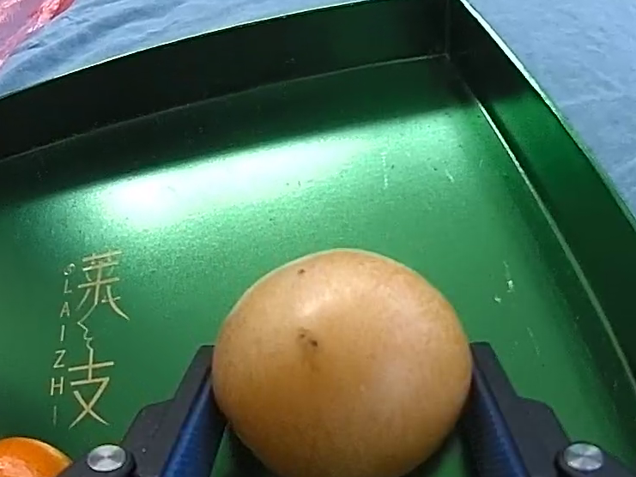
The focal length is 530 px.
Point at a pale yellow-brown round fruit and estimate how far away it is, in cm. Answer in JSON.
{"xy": [347, 369], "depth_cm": 8.6}
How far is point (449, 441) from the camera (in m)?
0.115
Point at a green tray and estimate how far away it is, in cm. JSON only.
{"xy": [152, 131], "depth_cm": 20.7}
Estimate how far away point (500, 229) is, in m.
0.155
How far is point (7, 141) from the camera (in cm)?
20.5
